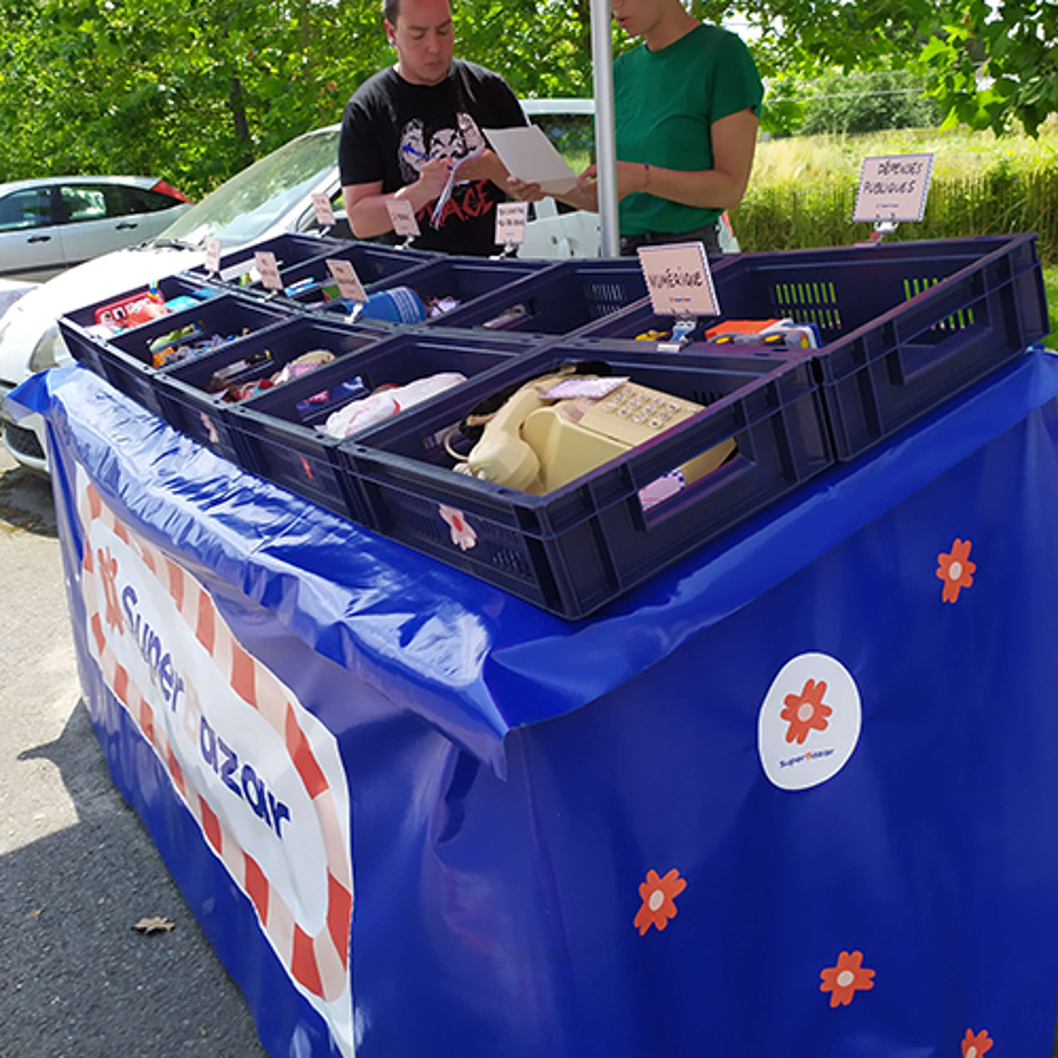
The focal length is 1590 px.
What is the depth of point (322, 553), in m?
1.837
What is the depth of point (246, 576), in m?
1.883
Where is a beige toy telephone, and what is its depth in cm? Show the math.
Pixel: (578, 432)
Edges: (475, 447), (733, 441)
Size in pixels = √((733 - 475)² + (447 - 441)²) = 258 px
Real size ≈ 29.2 cm
Distance = focal length · real size / size in pixels = 1590 · 29.2 / 258 = 180.0 cm
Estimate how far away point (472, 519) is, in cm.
168.9
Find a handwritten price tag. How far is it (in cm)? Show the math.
Pixel: (680, 280)
Edges: (646, 246), (712, 314)
Size in pixels = √((712 - 646)² + (314 - 246)²) = 95 px
Real size ≈ 11.4 cm
Distance = focal length · real size / size in pixels = 1590 · 11.4 / 95 = 190.8 cm
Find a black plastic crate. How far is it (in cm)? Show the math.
Pixel: (606, 500)
Edges: (369, 521), (826, 432)
Size in pixels = √((826 - 369)² + (521 - 432)²) = 466 px
Real size ≈ 49.4 cm
Distance = focal length · real size / size in pixels = 1590 · 49.4 / 466 = 168.6 cm
